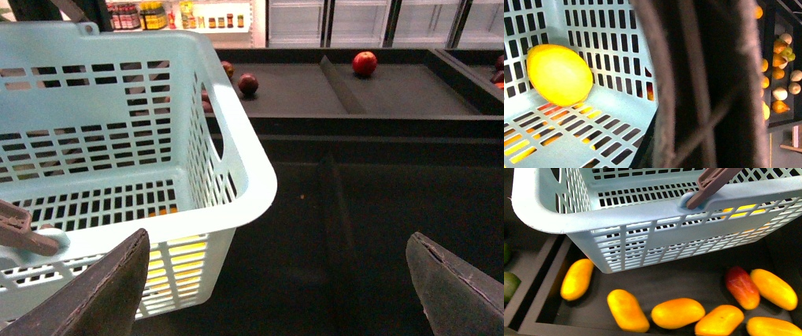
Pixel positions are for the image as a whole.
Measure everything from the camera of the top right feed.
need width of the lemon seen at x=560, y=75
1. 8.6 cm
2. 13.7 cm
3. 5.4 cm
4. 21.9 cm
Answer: 1
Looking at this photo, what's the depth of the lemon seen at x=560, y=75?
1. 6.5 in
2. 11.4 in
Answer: 2
